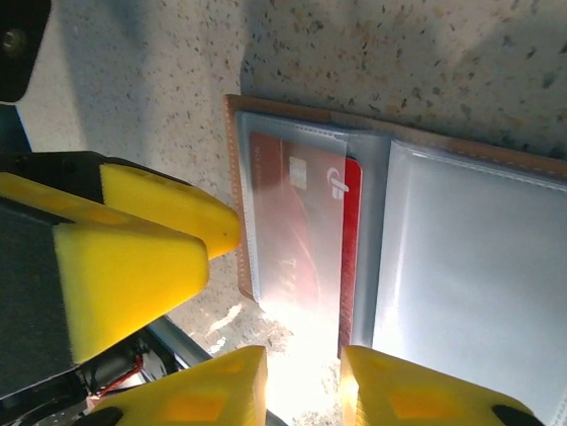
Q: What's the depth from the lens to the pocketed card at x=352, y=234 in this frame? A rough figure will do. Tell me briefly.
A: Somewhere near 13 centimetres.
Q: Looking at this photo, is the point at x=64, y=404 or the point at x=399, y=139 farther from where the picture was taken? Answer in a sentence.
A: The point at x=64, y=404 is deeper.
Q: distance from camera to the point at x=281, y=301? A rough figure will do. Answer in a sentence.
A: Its depth is about 18 centimetres.
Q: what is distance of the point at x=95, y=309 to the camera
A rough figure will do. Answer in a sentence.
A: The point at x=95, y=309 sits about 10 centimetres away.
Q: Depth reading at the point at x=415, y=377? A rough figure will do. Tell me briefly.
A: Maybe 7 centimetres.
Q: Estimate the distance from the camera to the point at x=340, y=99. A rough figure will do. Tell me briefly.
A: Estimated at 13 centimetres.
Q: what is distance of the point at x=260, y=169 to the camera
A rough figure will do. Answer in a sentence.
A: I'd estimate 16 centimetres.
